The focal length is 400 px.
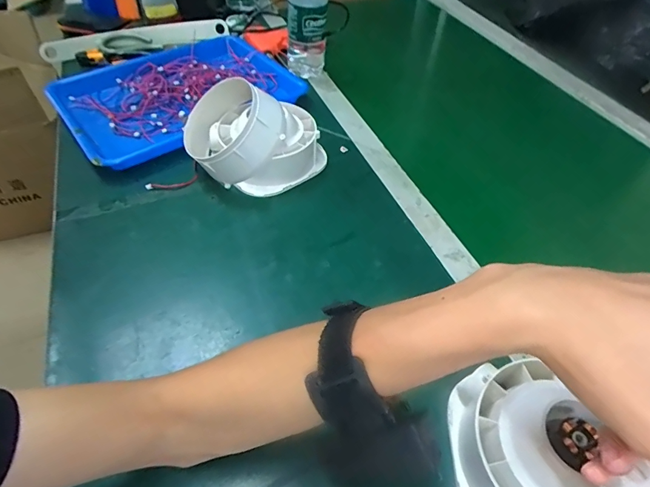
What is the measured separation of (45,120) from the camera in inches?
44.13

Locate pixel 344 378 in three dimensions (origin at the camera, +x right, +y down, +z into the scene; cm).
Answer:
(1.1, 7.4, 22.0)

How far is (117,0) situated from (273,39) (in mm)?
334

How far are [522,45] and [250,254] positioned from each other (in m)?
0.746

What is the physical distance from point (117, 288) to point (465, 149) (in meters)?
0.864

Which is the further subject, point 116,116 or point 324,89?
point 324,89

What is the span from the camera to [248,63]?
705 millimetres

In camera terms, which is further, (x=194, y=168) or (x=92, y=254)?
(x=194, y=168)

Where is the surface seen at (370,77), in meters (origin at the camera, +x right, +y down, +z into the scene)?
(0.135, -0.491, 1.181)

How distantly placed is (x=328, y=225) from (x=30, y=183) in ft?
3.778

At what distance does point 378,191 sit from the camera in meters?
0.523

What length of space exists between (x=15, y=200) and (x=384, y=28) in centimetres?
122.4

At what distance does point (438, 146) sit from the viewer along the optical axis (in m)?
1.067

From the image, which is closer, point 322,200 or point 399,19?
point 322,200

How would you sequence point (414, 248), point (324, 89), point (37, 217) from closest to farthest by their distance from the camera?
point (414, 248)
point (324, 89)
point (37, 217)

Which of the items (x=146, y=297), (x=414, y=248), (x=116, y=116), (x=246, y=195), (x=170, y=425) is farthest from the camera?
(x=116, y=116)

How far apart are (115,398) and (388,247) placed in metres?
0.311

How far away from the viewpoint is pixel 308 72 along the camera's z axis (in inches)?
28.49

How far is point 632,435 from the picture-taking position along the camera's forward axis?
171mm

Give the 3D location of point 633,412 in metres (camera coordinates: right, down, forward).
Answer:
(0.130, 0.072, 0.169)

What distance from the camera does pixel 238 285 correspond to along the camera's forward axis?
42.9 cm

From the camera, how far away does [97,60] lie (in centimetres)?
73.0

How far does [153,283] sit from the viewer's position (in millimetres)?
420
